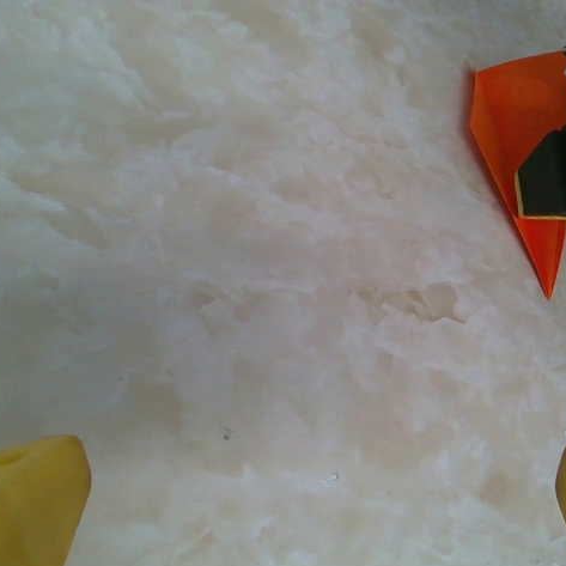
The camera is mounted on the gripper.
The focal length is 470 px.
What translation, sideways and vertical only, points the jaws at the plane at (517, 120), in inches? 6.1 in right, 1.2 in up
In the approach direction, what's the distance between the fingertips and the plane at (517, 120), in inches? 12.8 in
